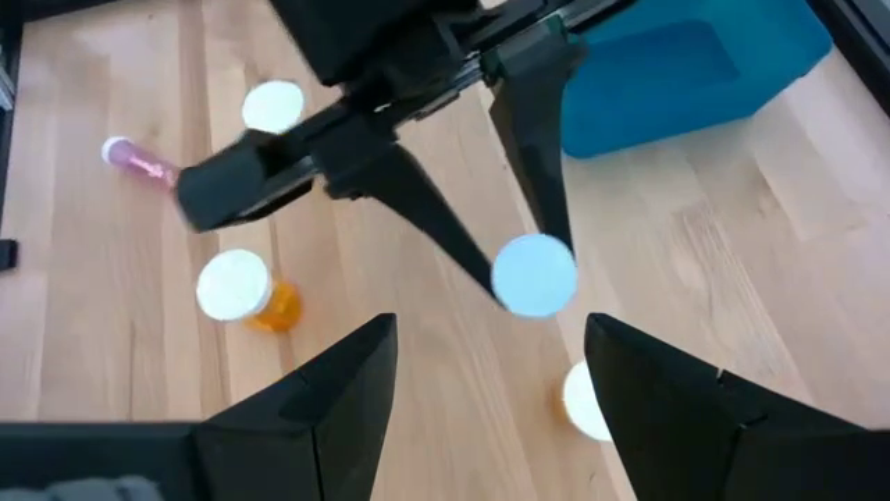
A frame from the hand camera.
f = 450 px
Query: Operator question: how far should I jog the arm left/right and up/down to center on the blue bin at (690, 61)?
Result: right by 19.6 cm; up by 7.4 cm
Query: Would the blue bin remain out ahead of the end effector after it moves 20 cm forward?
Result: yes
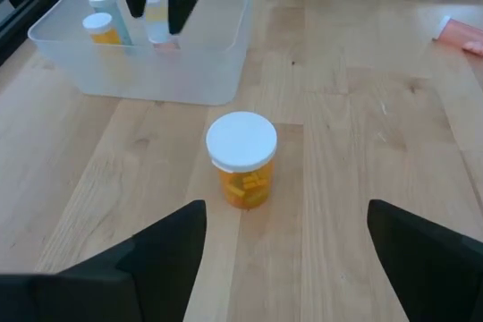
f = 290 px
Query: Operator question: how far should I jog the arm left/right and up/down to center on the pink bottle?
Result: right by 21.5 cm; up by 8.3 cm
Query: Would the pink bottle remain out ahead of the end effector after it moves 50 cm forward?
Result: no
